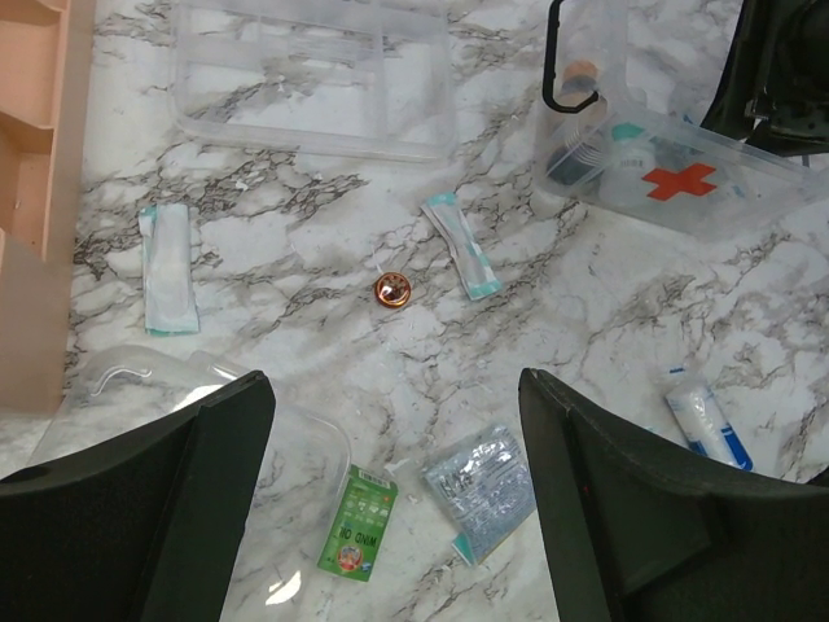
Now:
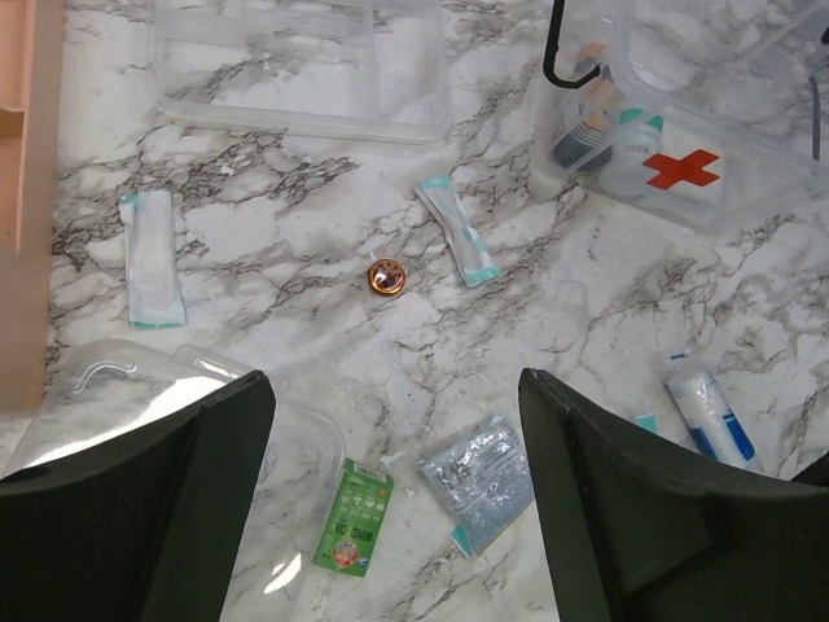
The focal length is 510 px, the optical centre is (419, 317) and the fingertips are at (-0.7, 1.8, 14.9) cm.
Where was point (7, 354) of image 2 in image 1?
[30, 357]
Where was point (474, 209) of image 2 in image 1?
[478, 225]
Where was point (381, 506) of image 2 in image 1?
[385, 511]
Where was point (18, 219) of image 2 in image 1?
[45, 230]
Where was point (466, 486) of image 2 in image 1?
[468, 494]
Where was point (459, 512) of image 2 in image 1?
[461, 520]
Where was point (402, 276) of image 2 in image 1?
[407, 289]
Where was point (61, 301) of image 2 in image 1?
[81, 308]
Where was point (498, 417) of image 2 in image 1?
[499, 427]
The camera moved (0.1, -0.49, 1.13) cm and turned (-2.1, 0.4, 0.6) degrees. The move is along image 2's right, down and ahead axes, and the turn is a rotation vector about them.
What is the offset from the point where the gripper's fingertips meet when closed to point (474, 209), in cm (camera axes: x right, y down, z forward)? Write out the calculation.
Match in image 1: (478, 225)
Lens distortion: small
Corrected for the turn = (478, 225) rotated by (2.1, -0.4, -0.6) degrees = (474, 205)
Disparity in y = 205 - 209 = -4 px, too small to triangulate
Depth by eye ~ 39.2 cm
Right of the camera = (x - centre x) * depth / focal length = (474 - 419) * 39.2 / 510 = 4.2 cm
Down from the camera = (y - centre y) * depth / focal length = (209 - 317) * 39.2 / 510 = -8.3 cm
From the fingertips = (right, down, depth) - fingertips = (4.2, -8.3, 39.2) - (-0.7, 1.8, 14.9) = (4.9, -10.1, 24.3) cm
Is that point where the fingertips would close? no
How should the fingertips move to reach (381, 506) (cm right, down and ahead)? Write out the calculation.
Match in image 1: (385, 511)
Lens distortion: small, but the point shifts too little to triangulate reliably
Depth by eye ~ 31.0 cm
Right of the camera = (x - centre x) * depth / focal length = (381 - 419) * 31.0 / 510 = -2.3 cm
Down from the camera = (y - centre y) * depth / focal length = (506 - 317) * 31.0 / 510 = 11.5 cm
From the fingertips = (right, down, depth) - fingertips = (-2.3, 11.5, 31.0) - (-0.7, 1.8, 14.9) = (-1.6, 9.7, 16.1) cm
Is that point where the fingertips would close? no
